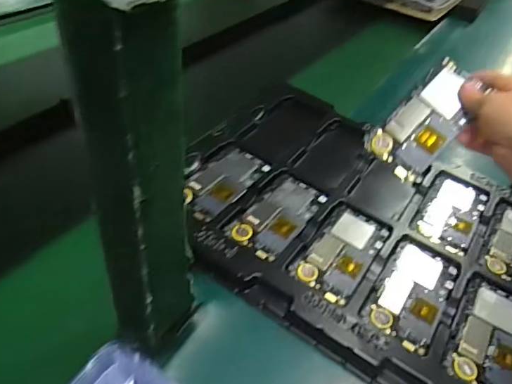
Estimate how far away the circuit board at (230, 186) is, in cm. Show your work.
Edge pixels: (192, 214), (259, 159)
Physical span ≈ 10.4 cm
Apparent span = √((259 − 192)² + (214 − 159)²) = 87 px
Focal length ≈ 450 px
Depth = focal length × physical span / apparent span = 450 × 10.4 / 87 = 53.8 cm
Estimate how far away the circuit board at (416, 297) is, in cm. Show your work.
Edge pixels: (430, 250), (386, 336)
Physical span ≈ 9.9 cm
Apparent span = √((430 − 386)² + (336 − 250)²) = 97 px
Depth = focal length × physical span / apparent span = 450 × 9.9 / 97 = 45.9 cm
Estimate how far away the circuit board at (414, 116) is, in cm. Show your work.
Edge pixels: (465, 73), (387, 162)
Physical span ≈ 11.8 cm
Apparent span = √((465 − 387)² + (162 − 73)²) = 118 px
Depth = focal length × physical span / apparent span = 450 × 11.8 / 118 = 45.0 cm
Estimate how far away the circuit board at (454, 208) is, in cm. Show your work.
Edge pixels: (466, 181), (436, 244)
Physical span ≈ 8.7 cm
Apparent span = √((466 − 436)² + (244 − 181)²) = 70 px
Depth = focal length × physical span / apparent span = 450 × 8.7 / 70 = 55.9 cm
